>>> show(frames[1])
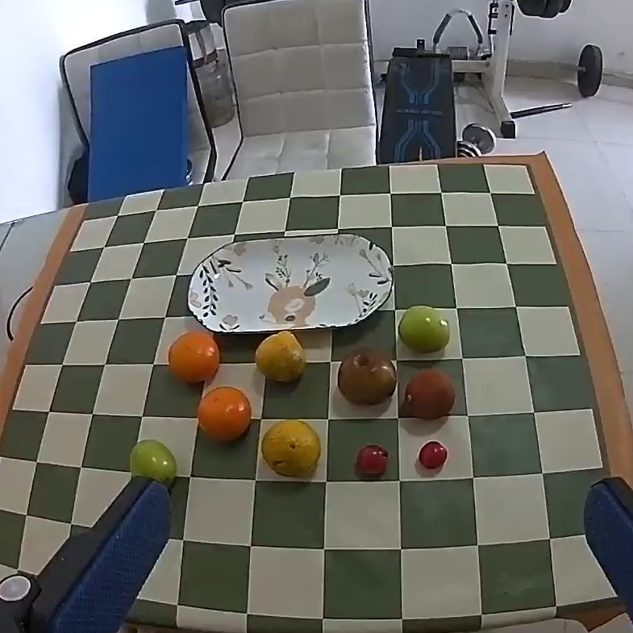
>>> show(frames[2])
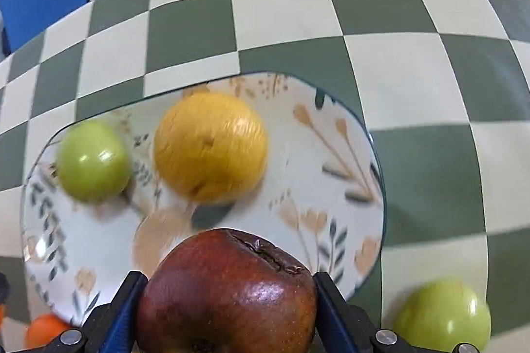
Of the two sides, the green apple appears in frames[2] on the left.
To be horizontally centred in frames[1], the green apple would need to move left.
